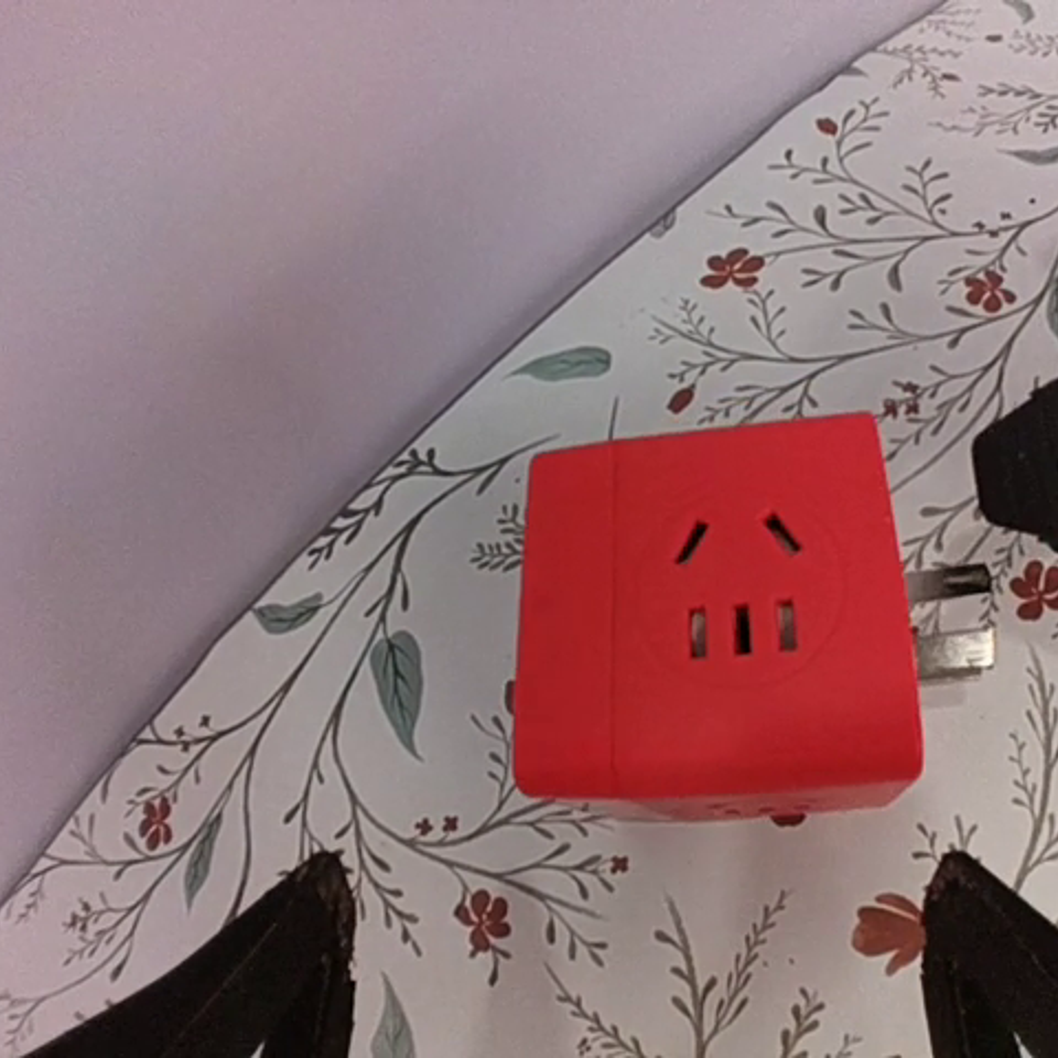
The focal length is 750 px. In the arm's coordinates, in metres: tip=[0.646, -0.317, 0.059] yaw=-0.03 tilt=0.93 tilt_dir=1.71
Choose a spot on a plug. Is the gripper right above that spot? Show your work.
Plug: pixel (724, 660)
Spot straight below the gripper: (700, 897)
Error right in the picture ≈ 0.013 m
Error up in the picture ≈ 0.033 m
Picture right, in the arm's axes = (cos(yaw), sin(yaw)) = (cos(-0.03), sin(-0.03)) = (1.000, -0.030)
Picture up, in the arm's axes = (-sin(yaw), cos(yaw)) = (0.030, 1.000)
Move = error right × picture right + error up × picture up = 0.013 × (1.000, -0.030) + 0.033 × (0.030, 1.000) = (0.014, 0.033) m
Target = tip + move = (0.646, -0.317) + (0.014, 0.033) = (0.660, -0.284) m
Length of the move = √(0.014² + 0.033²) = 0.036 m
Lined up (within 0.02 m)? 0.036 ≥ 0.02, so no
